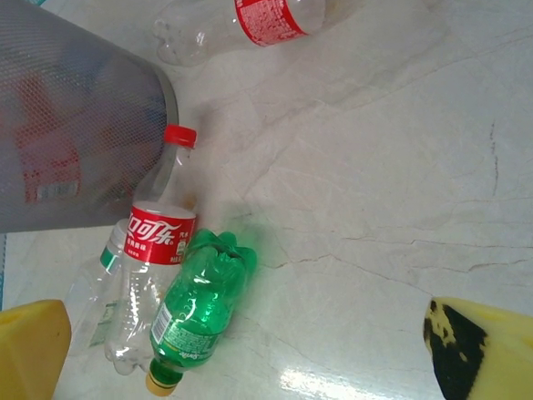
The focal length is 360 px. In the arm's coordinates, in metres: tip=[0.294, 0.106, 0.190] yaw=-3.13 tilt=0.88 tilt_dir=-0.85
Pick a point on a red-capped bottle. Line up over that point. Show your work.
Red-capped bottle: at (162, 221)
Where the gripper would land: (415, 269)
Error right in the picture ~ -0.198 m
Error up in the picture ~ 0.037 m
Picture right, in the arm's axes = (cos(yaw), sin(yaw)) = (cos(-3.13), sin(-3.13)) = (-1.000, -0.012)
Picture up, in the arm's axes = (-sin(yaw), cos(yaw)) = (0.012, -1.000)
Move = error right * picture right + error up * picture up = -0.198 * (-1.000, -0.012) + 0.037 * (0.012, -1.000) = (0.198, -0.035) m
Target = tip + move = (0.294, 0.106) + (0.198, -0.035) = (0.492, 0.071) m
Distance to move = sqrt(0.198**2 + (-0.035)**2) = 0.201 m
Lined up before moving (within 0.02 m)? 0.201 >= 0.02, so no
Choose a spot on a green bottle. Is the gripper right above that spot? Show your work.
Green bottle: at (196, 309)
Where the gripper would land: (415, 269)
Error right in the picture ~ -0.152 m
Error up in the picture ~ -0.034 m
Picture right, in the arm's axes = (cos(yaw), sin(yaw)) = (cos(-3.13), sin(-3.13)) = (-1.000, -0.012)
Picture up, in the arm's axes = (-sin(yaw), cos(yaw)) = (0.012, -1.000)
Move = error right * picture right + error up * picture up = -0.152 * (-1.000, -0.012) + (-0.034) * (0.012, -1.000) = (0.152, 0.036) m
Target = tip + move = (0.294, 0.106) + (0.152, 0.036) = (0.446, 0.142) m
Distance to move = sqrt(0.152**2 + 0.036**2) = 0.156 m
Lined up (within 0.02 m)? 0.156 >= 0.02, so no
